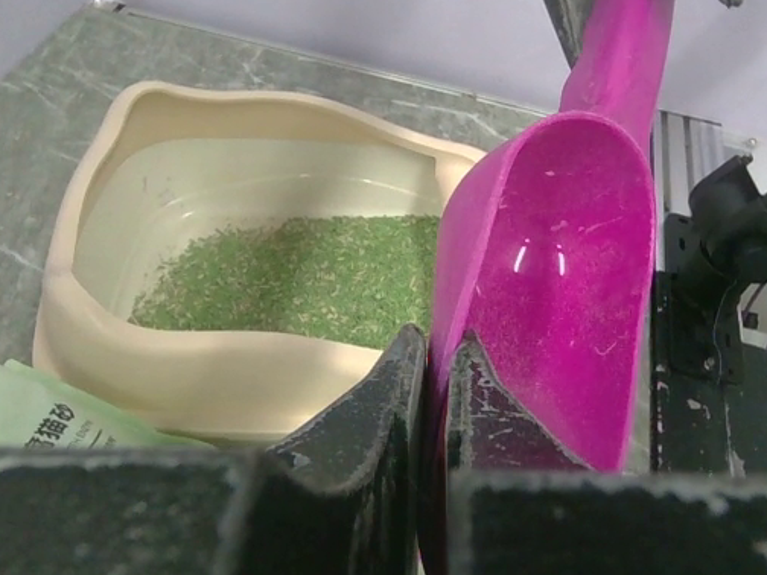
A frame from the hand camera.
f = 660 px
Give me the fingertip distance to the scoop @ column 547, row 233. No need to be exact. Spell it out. five centimetres
